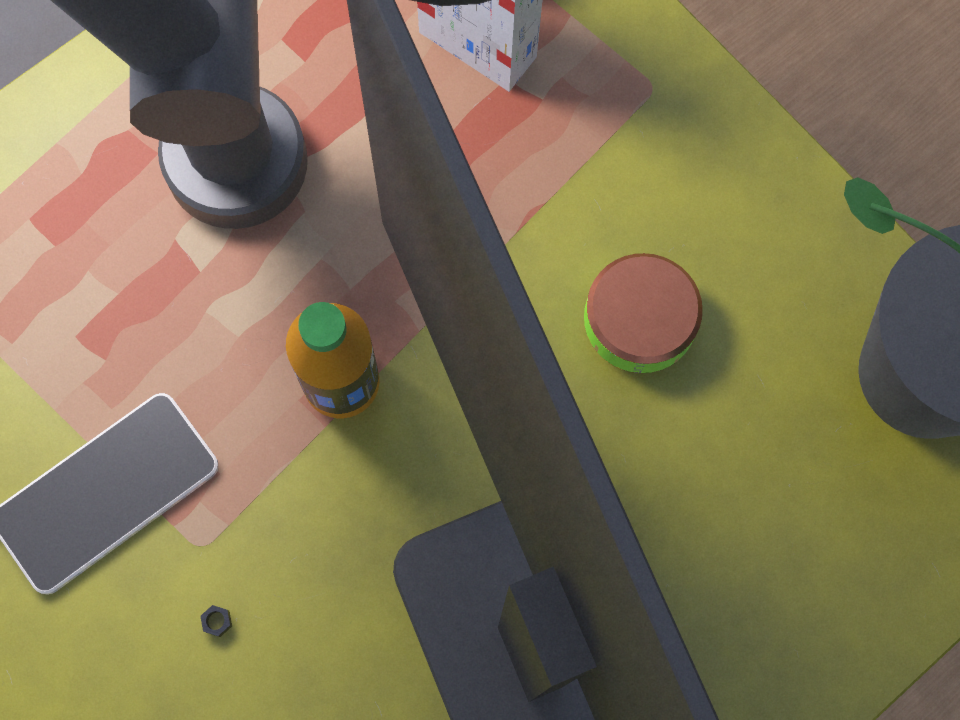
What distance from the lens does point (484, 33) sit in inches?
40.68

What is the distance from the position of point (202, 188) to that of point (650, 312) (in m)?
0.345

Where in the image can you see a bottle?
(333, 359)

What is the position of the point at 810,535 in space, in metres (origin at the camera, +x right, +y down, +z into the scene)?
(0.239, 0.127, 1.003)

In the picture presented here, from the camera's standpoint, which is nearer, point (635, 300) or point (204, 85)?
point (204, 85)

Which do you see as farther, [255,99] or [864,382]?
[864,382]

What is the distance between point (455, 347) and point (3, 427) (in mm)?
417

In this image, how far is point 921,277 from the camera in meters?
0.922

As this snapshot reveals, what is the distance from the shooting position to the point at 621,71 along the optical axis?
1100 millimetres

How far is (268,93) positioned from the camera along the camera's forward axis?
3.458 feet

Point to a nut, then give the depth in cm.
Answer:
(206, 620), 97.4 cm

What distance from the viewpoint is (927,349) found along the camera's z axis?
0.908m

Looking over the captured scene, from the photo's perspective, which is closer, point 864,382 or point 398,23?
point 398,23

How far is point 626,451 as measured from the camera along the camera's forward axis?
101.8cm

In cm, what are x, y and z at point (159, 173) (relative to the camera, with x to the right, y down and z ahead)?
(-24.8, -14.5, 107.3)

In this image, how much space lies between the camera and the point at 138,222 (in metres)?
1.062

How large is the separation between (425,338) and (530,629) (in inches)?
14.67

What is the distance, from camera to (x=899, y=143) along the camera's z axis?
2.025 metres

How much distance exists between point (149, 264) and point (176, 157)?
8.4 centimetres
